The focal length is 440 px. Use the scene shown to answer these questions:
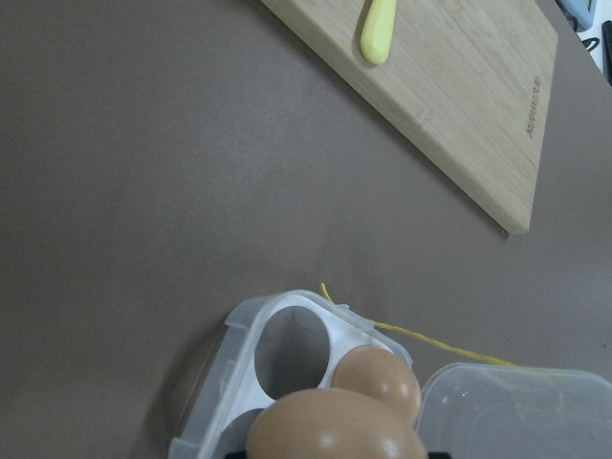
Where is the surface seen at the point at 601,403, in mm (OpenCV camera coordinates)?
(119, 69, 178)

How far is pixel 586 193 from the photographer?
0.492 m

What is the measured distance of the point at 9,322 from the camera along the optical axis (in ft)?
0.541

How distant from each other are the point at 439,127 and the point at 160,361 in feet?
0.779

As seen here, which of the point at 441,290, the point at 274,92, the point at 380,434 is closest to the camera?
the point at 380,434

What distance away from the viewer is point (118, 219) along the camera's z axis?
19.3cm

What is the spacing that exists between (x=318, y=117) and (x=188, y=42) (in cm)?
8.5

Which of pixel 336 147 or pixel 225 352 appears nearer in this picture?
pixel 225 352

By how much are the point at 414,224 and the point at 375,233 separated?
0.040 m

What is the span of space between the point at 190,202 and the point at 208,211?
0.033 feet

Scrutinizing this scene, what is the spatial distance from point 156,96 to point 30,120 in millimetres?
55

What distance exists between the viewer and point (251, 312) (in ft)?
0.658

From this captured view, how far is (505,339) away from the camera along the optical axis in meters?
0.358

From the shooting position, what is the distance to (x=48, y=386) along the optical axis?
0.169m

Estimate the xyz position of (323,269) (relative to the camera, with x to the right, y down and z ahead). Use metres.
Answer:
(0.010, 0.021, 0.257)

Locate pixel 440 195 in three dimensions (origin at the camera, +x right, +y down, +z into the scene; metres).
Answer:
(0.100, -0.027, 0.331)

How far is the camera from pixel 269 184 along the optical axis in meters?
0.243

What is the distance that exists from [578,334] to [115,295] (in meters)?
0.431

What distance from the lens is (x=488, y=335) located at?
1.129 ft

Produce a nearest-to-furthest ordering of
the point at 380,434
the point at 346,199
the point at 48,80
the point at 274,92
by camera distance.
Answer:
the point at 380,434, the point at 48,80, the point at 274,92, the point at 346,199

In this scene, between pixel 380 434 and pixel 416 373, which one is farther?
pixel 416 373

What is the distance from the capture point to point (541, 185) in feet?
1.411

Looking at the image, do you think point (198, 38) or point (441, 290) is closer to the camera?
point (198, 38)
